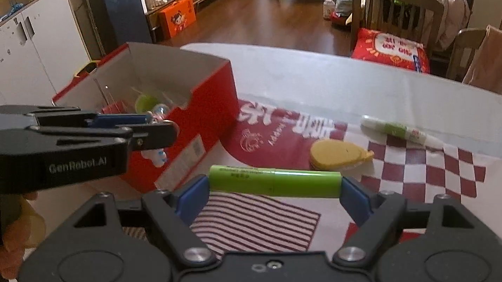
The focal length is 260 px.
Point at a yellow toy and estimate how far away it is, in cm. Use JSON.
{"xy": [328, 153], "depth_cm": 34.6}
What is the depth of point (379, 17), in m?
1.57
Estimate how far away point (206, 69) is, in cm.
40.3
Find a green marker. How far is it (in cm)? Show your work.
Location: (248, 180)
Opposite edges: (273, 196), (275, 169)
Span in the image = √((275 − 273)² + (196 − 169)²) = 27 px
Real span ≈ 1.4 cm
Distance from the camera = focal length × real span ÷ span in the image = 260 × 1.4 ÷ 27 = 13.5 cm
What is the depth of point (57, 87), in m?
1.43
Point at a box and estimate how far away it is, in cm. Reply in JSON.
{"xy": [176, 15], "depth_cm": 241.1}
